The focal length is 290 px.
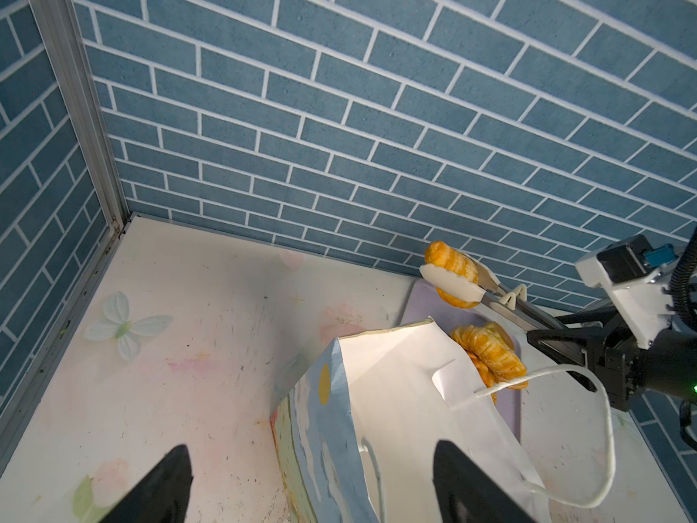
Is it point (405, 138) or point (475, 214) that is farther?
point (475, 214)

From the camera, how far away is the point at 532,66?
44.1 cm

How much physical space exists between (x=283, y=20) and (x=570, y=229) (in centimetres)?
64.3

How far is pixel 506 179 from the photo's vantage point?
568 mm

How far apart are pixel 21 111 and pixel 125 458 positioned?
40.9cm

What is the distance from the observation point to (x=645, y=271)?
290 millimetres

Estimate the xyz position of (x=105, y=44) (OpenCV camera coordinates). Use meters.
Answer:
(-0.314, -0.260, 0.361)

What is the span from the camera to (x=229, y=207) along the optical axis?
1.832ft

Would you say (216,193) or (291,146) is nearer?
(291,146)

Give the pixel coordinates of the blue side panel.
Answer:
[329,435]

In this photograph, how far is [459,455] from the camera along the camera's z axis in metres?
0.084

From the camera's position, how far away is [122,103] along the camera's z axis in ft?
1.340

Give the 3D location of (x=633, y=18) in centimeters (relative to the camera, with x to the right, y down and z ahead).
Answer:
(32.9, -26.6, 41.8)

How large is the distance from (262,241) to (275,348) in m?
0.230

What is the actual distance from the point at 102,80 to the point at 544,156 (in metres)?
0.681

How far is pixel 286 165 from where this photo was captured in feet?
1.663

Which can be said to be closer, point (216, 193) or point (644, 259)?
point (644, 259)

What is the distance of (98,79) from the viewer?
0.386 metres
